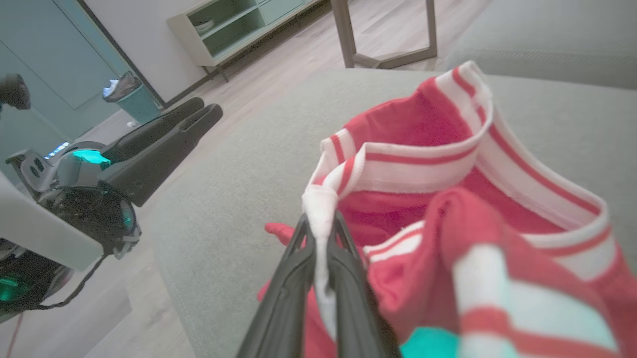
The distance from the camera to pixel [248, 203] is 32.7 cm.
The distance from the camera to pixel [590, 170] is 19.3 cm.
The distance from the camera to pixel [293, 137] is 39.4 cm.
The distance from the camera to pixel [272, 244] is 26.7 cm.
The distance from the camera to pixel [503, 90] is 30.9 cm.
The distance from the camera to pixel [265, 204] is 31.1 cm.
